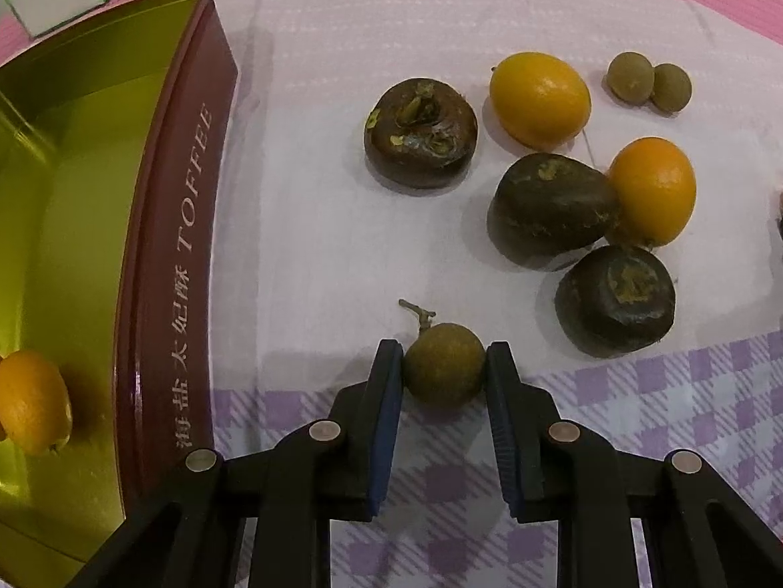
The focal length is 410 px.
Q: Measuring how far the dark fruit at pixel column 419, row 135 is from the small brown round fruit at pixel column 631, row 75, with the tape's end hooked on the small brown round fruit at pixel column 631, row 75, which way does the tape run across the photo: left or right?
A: left
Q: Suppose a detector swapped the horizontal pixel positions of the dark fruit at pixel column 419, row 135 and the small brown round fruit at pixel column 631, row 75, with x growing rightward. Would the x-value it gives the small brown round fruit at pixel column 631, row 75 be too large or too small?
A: too small
